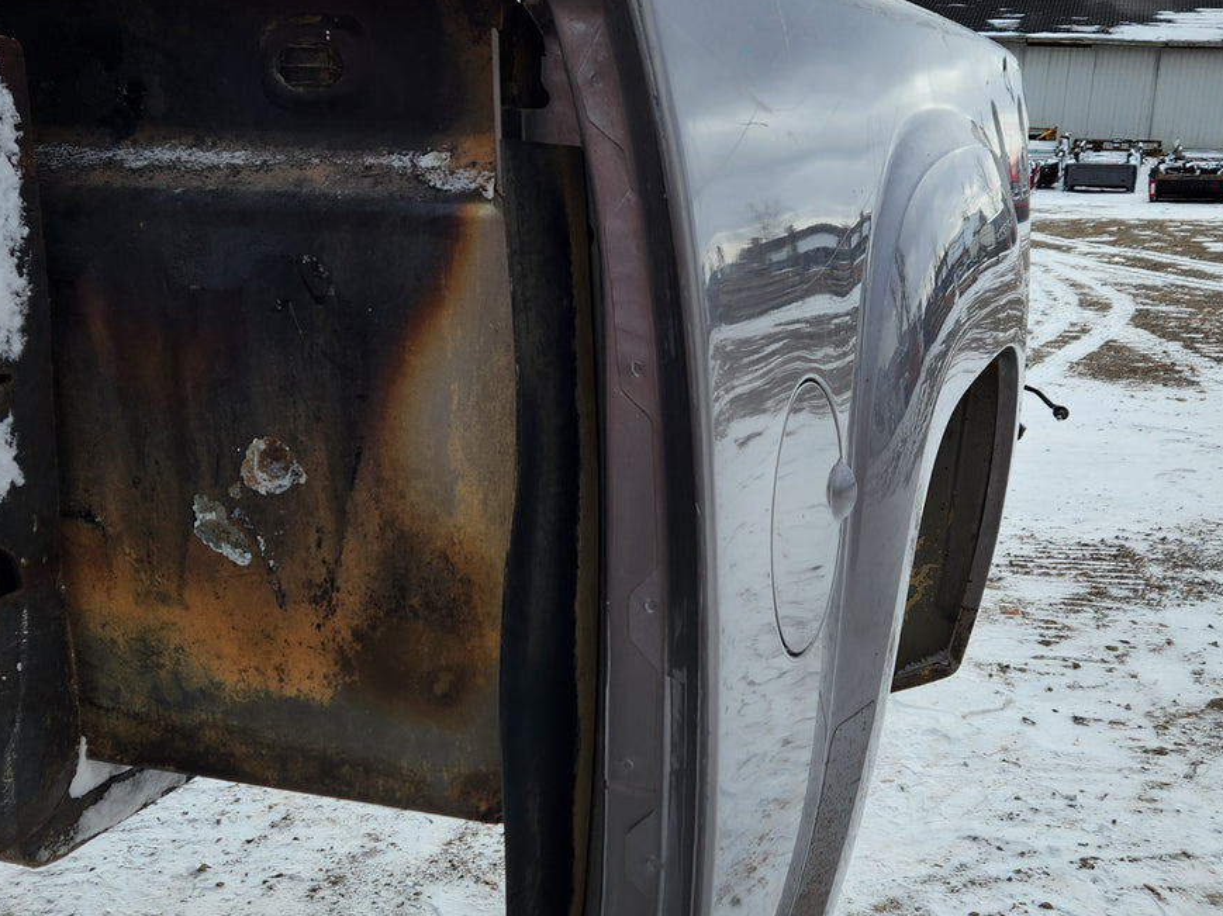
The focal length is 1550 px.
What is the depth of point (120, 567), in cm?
120.5
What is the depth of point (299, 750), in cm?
123.1
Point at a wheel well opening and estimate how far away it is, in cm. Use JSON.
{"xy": [959, 528], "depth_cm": 194.9}
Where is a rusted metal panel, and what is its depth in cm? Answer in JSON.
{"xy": [283, 467], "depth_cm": 116.3}
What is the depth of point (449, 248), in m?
1.089
